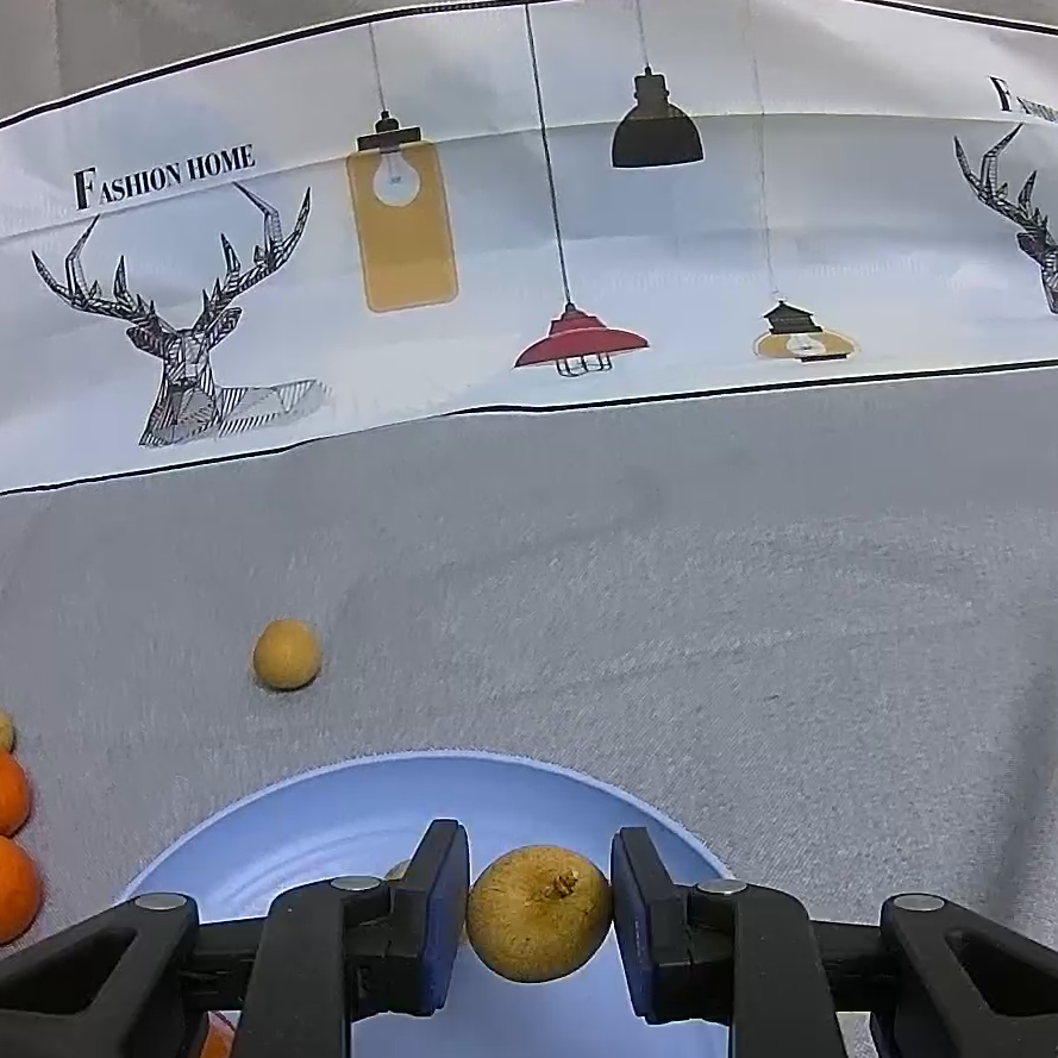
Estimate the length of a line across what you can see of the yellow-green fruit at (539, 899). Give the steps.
Physical size ≈ 2.1 cm
Edge pixels: (539, 845), (539, 981)
Apparent size = 981 − 845 = 136 px
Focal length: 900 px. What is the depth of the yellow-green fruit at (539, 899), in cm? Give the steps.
Distance = focal length × physical size ÷ apparent size = 900 × 2.1 ÷ 136 = 13.9 cm
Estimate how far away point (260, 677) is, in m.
0.34
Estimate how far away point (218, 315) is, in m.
0.55
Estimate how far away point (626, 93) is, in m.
0.48
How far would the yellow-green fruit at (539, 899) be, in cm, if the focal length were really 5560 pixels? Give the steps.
Distance = focal length × physical size ÷ apparent size = 5560 × 2.1 ÷ 136 = 85.9 cm
